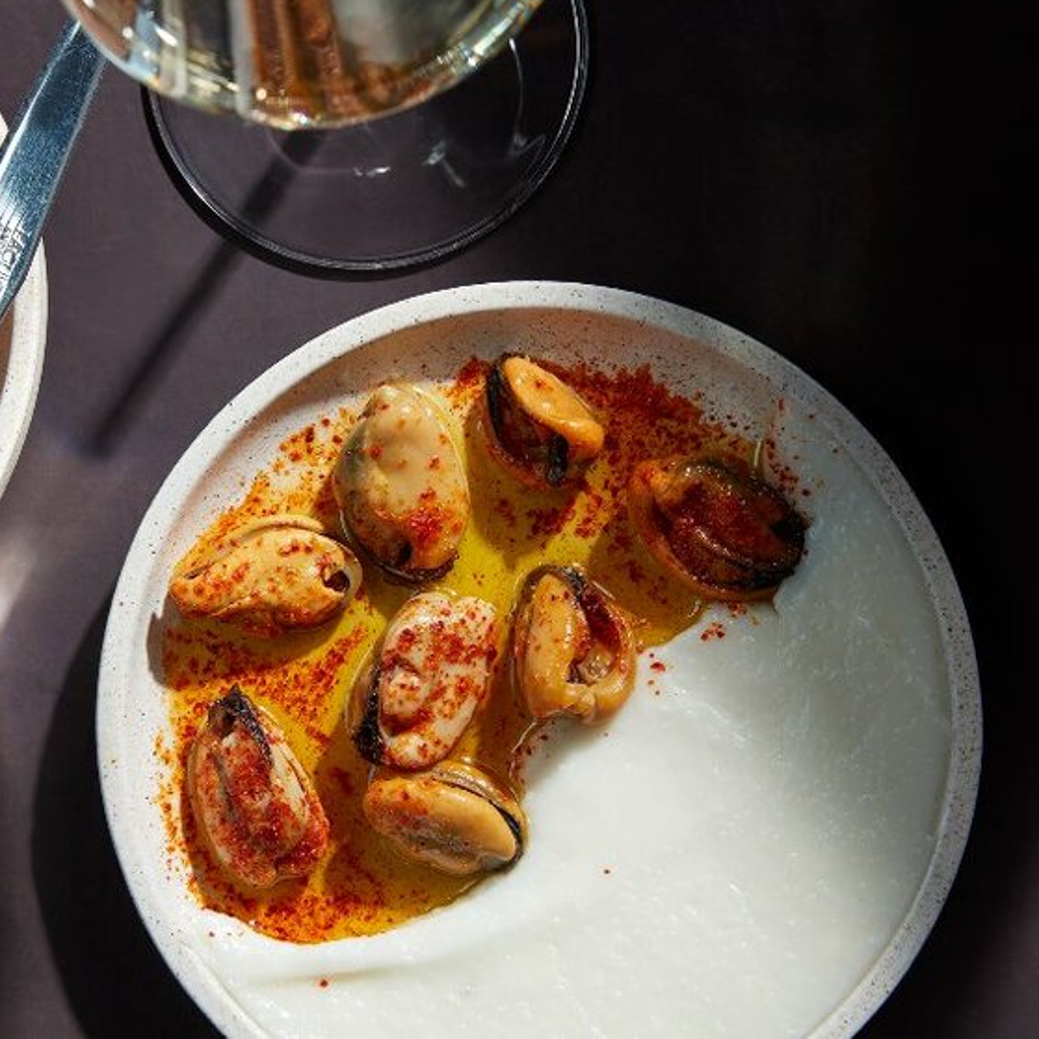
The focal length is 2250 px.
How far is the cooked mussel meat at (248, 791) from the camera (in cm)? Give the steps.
Endpoints: (207, 711), (309, 877)
True size ~ 4.0 cm
Size in the image = sqrt((309 - 207)**2 + (877 - 711)**2) = 195 px
Depth = focal length * true size / size in the image = 2250 * 4.0 / 195 = 46.2 cm
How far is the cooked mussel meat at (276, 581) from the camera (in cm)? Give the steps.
Endpoints: (173, 578), (362, 576)
True size ~ 3.9 cm
Size in the image = sqrt((362 - 173)**2 + (578 - 576)**2) = 189 px
Depth = focal length * true size / size in the image = 2250 * 3.9 / 189 = 46.4 cm
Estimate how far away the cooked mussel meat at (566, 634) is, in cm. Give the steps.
Endpoints: (573, 567), (573, 718)
True size ~ 3.1 cm
Size in the image = 718 - 567 = 151 px
Depth = focal length * true size / size in the image = 2250 * 3.1 / 151 = 46.2 cm
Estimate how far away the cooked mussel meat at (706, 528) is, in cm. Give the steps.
Endpoints: (633, 524), (808, 524)
True size ~ 3.6 cm
Size in the image = 808 - 633 = 175 px
Depth = focal length * true size / size in the image = 2250 * 3.6 / 175 = 46.3 cm
